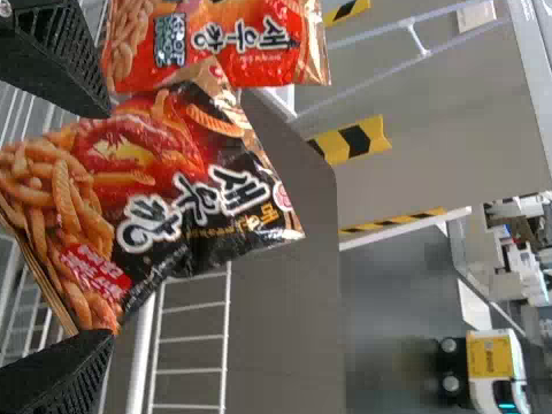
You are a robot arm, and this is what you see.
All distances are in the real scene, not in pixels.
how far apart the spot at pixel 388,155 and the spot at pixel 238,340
about 1.14 meters
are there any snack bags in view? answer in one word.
yes
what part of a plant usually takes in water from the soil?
the roots
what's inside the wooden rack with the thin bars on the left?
the rack with the thin bars isn't wooden, it looks like white metal wire.
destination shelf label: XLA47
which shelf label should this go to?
it should go to the shelf labelled XLA47.
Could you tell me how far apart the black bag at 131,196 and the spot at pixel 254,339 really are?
about 0.56 meters
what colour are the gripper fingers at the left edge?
black
